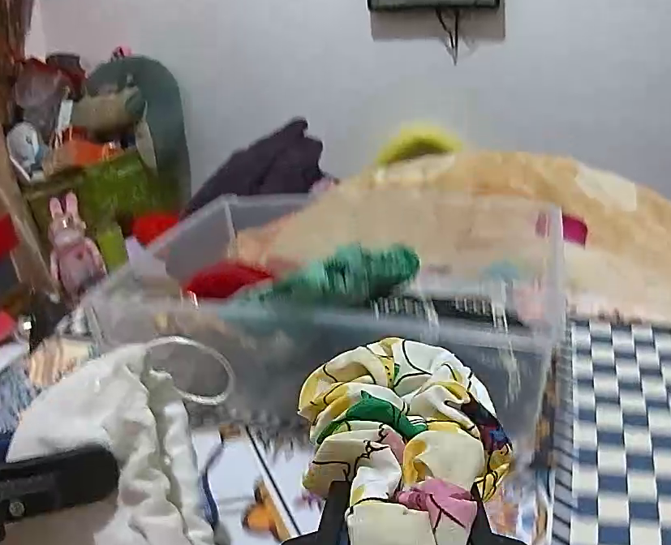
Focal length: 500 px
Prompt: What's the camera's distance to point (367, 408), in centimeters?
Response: ~12.3 cm

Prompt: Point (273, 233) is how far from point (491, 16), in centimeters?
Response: ~133.7 cm

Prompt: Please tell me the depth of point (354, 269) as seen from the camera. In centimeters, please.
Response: ~21.9 cm

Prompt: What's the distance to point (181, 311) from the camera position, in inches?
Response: ~9.5 in

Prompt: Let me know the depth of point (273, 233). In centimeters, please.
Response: ~39.2 cm

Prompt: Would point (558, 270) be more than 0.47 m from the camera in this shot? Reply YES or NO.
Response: NO

